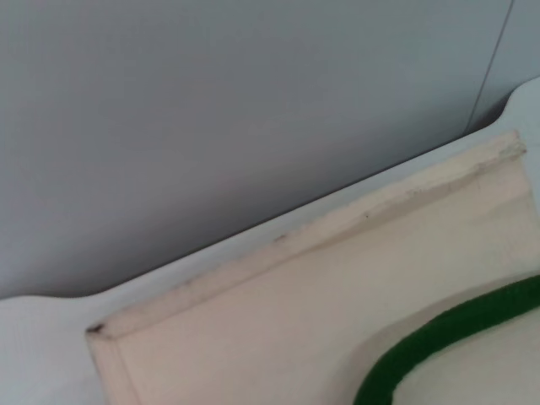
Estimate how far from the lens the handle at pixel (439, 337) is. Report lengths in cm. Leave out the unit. 28.0
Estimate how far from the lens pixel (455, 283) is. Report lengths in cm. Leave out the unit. 29.3
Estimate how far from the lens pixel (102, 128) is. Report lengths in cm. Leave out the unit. 26.8
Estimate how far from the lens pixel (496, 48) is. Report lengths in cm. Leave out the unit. 36.8
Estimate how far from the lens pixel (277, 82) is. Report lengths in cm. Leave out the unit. 29.8
